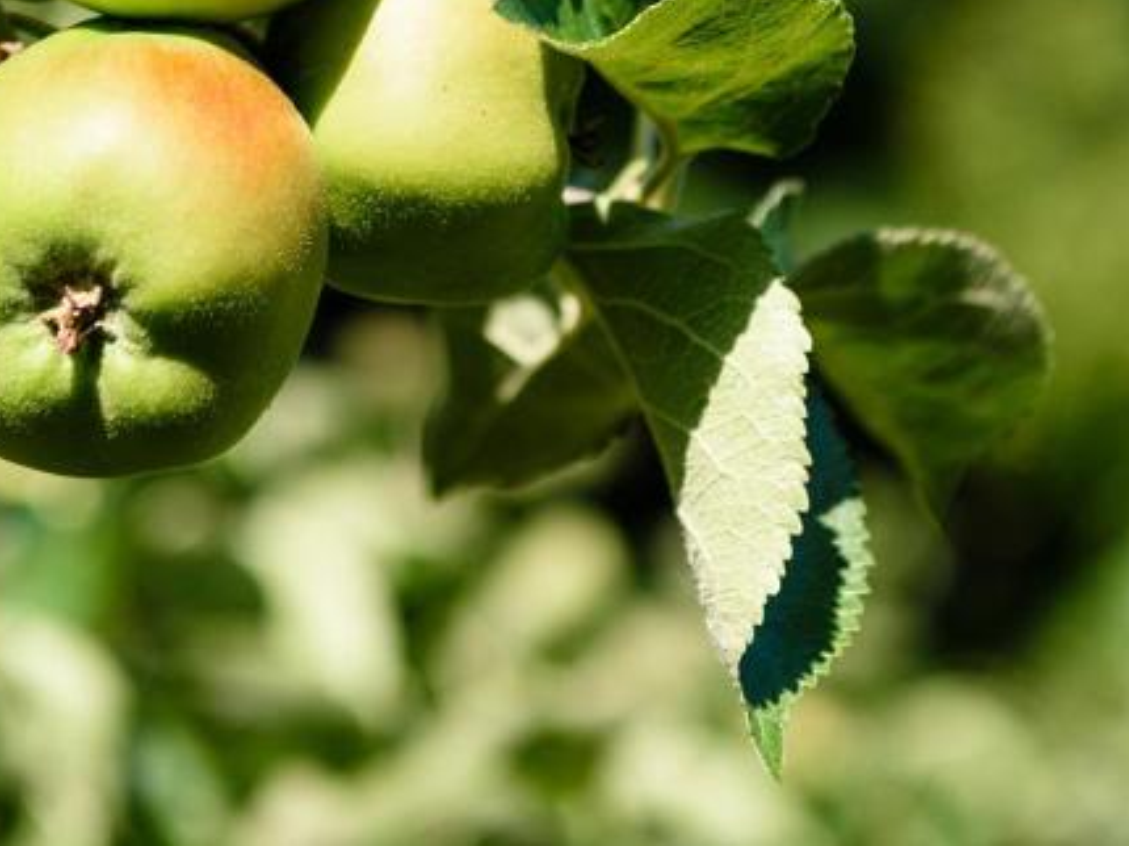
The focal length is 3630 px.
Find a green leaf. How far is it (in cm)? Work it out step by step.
Location: (712, 395)
Opposite edges: (665, 216), (749, 642)
Apparent span = sqrt((749 - 665)^2 + (642 - 216)^2) = 434 px
Physical span: about 6.9 cm
Distance from the camera = focal length * physical span / apparent span = 3630 * 6.9 / 434 = 57.7 cm
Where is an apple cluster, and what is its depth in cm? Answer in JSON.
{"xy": [195, 124], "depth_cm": 53.8}
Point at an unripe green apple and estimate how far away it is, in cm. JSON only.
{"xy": [106, 250], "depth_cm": 53.8}
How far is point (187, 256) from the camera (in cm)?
53.2
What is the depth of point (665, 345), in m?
0.59
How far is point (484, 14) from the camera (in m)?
0.57
